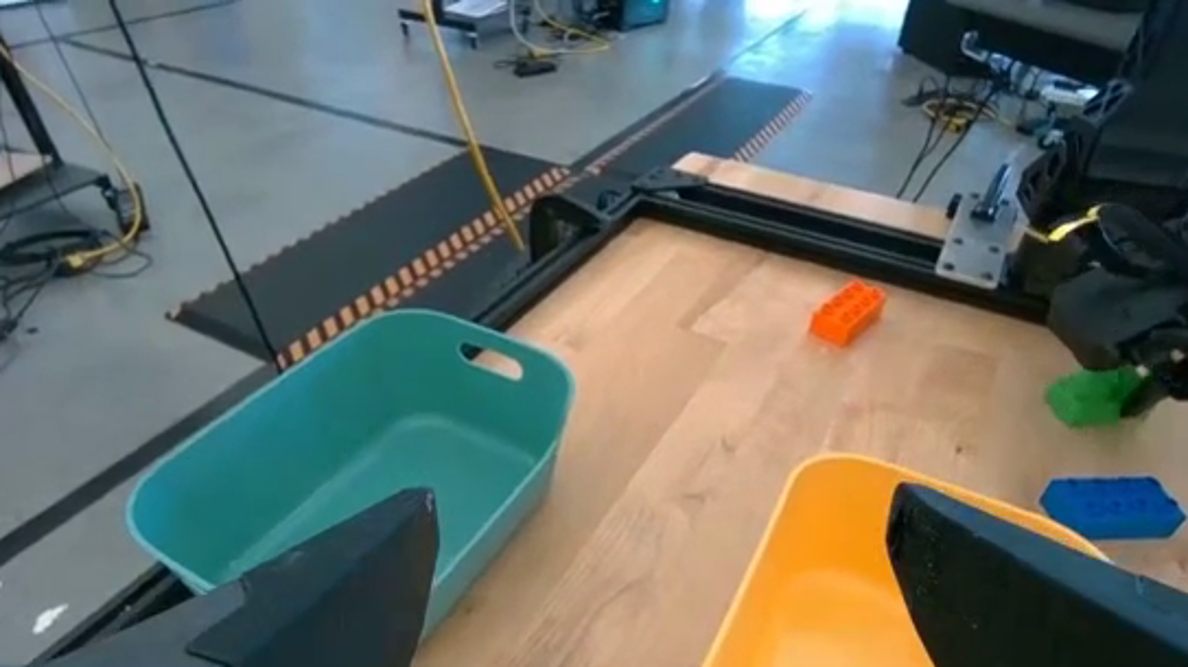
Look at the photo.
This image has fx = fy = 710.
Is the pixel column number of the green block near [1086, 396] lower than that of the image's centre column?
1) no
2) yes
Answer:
1) no
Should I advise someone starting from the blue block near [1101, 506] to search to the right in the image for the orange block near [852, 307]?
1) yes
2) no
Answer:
2) no
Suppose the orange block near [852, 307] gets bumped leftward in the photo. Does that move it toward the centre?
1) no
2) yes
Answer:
2) yes
